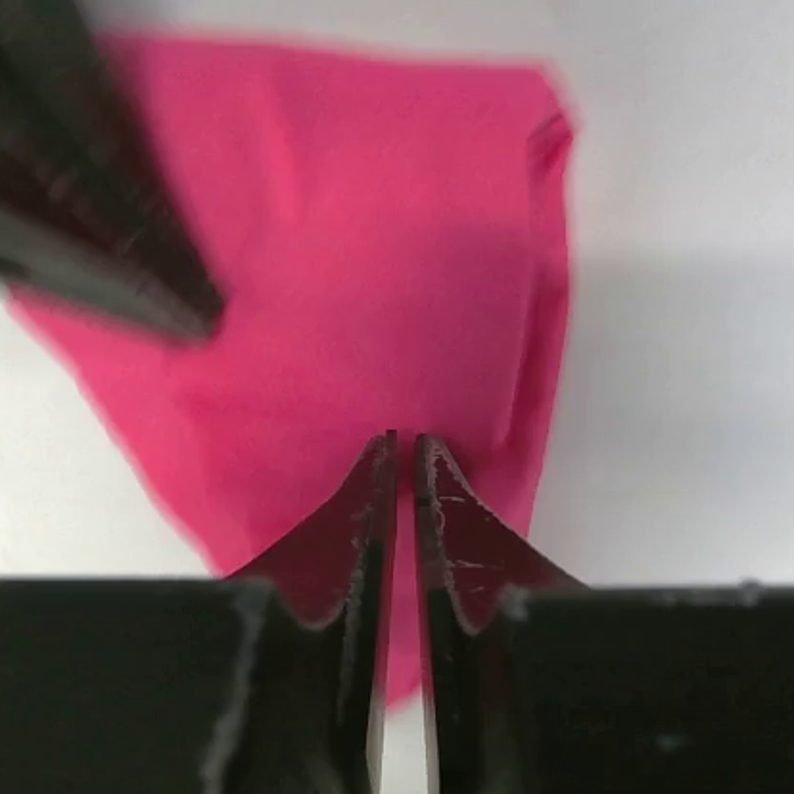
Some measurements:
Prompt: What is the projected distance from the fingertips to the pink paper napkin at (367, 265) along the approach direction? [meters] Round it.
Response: 0.03 m

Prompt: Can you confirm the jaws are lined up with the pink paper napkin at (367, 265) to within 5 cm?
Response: Yes

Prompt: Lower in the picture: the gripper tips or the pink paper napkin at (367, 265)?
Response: The gripper tips

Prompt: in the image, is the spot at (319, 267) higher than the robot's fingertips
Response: Yes

